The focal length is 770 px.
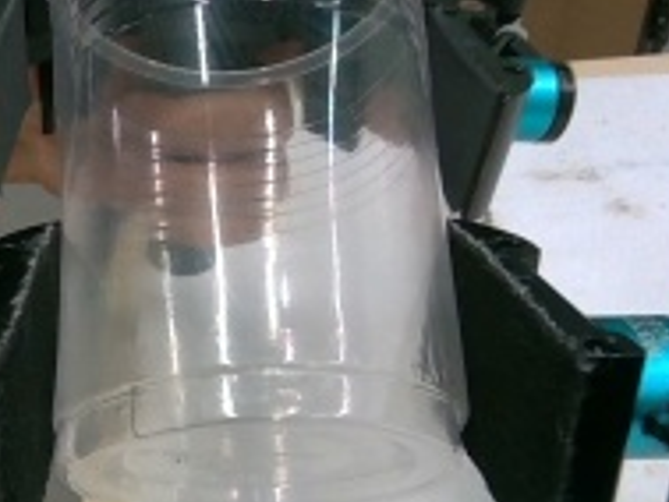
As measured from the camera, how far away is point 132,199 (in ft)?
0.28

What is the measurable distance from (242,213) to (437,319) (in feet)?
0.09

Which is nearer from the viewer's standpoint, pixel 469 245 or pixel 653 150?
pixel 469 245

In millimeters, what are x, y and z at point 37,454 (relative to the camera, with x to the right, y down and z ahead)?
(-33, 23, 82)

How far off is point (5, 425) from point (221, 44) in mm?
49

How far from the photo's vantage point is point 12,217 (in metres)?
1.57

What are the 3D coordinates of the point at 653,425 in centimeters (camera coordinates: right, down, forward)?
(3.0, 1.7, 8.3)

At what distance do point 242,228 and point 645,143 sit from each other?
44.8 cm

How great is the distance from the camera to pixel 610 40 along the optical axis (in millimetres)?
2062

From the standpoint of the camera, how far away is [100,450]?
3.11 inches

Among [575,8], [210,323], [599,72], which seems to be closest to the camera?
[210,323]

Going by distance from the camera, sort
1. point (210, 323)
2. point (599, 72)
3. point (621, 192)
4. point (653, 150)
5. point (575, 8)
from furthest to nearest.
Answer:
point (575, 8) → point (599, 72) → point (653, 150) → point (621, 192) → point (210, 323)

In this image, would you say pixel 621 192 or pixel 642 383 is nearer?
pixel 642 383

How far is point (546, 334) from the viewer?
0.08m

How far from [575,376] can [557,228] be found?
0.33 m

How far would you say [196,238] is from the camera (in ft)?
0.27

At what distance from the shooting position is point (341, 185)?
0.09 m

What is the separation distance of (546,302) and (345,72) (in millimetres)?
34

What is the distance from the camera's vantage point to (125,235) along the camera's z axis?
84 millimetres

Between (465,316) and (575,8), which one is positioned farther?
(575,8)

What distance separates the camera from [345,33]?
0.09 m

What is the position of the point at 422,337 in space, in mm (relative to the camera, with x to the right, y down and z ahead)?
(9, 10, 91)

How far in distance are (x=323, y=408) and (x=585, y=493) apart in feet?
0.09
